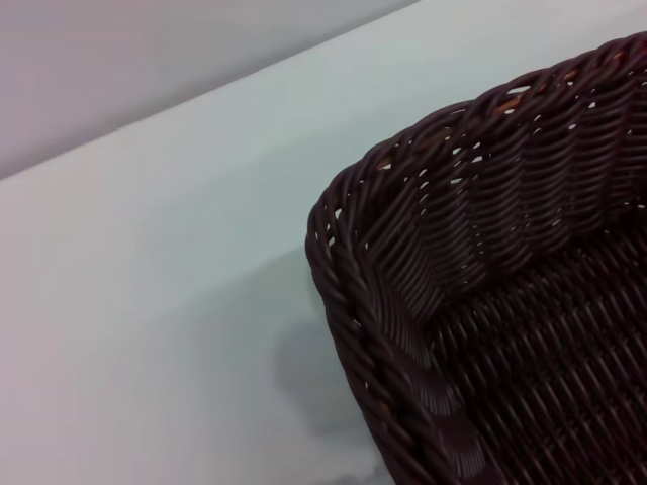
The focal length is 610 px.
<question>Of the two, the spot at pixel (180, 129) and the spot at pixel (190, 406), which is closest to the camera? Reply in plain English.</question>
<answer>Going with the spot at pixel (190, 406).</answer>
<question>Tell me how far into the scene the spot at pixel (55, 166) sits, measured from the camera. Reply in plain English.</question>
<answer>The camera is 397mm from the spot at pixel (55, 166).</answer>
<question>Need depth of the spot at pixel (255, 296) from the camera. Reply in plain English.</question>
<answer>Close to 329mm.</answer>
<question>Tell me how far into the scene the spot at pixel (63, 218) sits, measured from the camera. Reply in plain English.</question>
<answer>374mm from the camera.</answer>
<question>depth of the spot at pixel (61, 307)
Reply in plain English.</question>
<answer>344mm from the camera.</answer>
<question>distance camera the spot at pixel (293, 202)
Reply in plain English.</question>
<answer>354mm.</answer>
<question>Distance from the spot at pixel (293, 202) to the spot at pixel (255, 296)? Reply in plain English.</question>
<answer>They're about 61mm apart.</answer>
